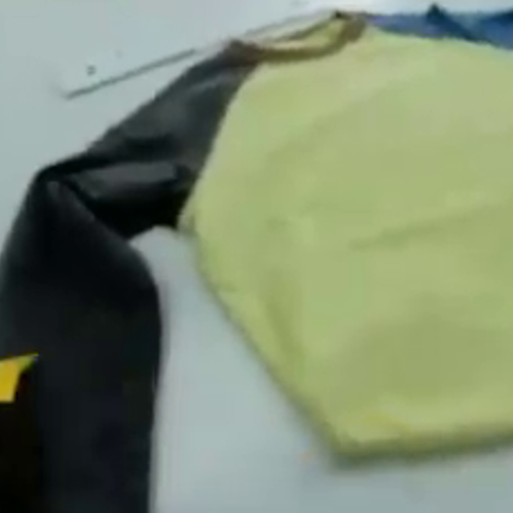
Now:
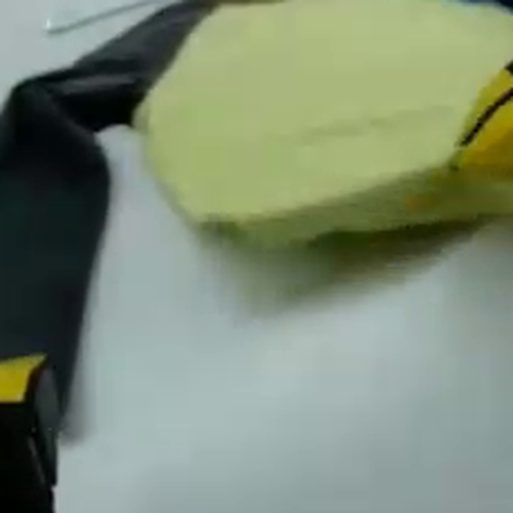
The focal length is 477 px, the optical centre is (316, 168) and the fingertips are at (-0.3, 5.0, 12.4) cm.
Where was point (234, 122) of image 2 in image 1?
[295, 225]
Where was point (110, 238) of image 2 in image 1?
[170, 382]
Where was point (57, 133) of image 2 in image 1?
[90, 245]
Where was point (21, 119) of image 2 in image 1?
[47, 227]
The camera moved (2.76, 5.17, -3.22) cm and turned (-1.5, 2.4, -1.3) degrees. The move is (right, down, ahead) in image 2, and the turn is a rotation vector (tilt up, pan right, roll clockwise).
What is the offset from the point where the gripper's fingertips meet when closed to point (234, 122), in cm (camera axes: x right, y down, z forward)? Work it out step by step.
Same point in image 1: (295, 225)
Lens distortion: small
With the camera's turn undone = (295, 225) rotated by (1.5, -2.4, 1.3) degrees = (274, 212)
Disparity in y = 212 - 122 = 90 px
Pixels from centre = 212 - 168 = 44 px
Depth = (focal length * move down - pixels from centre * move ahead) / disparity = (477 * 5.17 - 44 * (-3.22)) / 90 = (2466.09 - (-141.68)) / 90 = 2607.77 / 90 = 29.0 cm
Right of the camera = (x - centre x) * depth / focal length = (234 - 316) * 29.0 / 477 = -5.0 cm
Down from the camera = (y - centre y) * depth / focal length = (122 - 168) * 29.0 / 477 = -2.8 cm
From the fingertips = (right, down, depth) - fingertips = (-5.0, -2.8, 29.0) - (-0.3, 5.0, 12.4) = (-4.7, -7.8, 16.6) cm
Between the fingers? no
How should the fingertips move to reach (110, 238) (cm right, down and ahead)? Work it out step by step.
Same point in image 1: (170, 382)
Lens distortion: too large to triangulate
Depth by eye ≈ 21.7 cm
Right of the camera ≈ -10.1 cm
Down from the camera ≈ 3.5 cm
From the fingertips = (right, down, depth) - fingertips = (-10.1, 3.5, 21.7) - (-0.3, 5.0, 12.4) = (-9.8, -1.5, 9.3) cm
Between the fingers? no
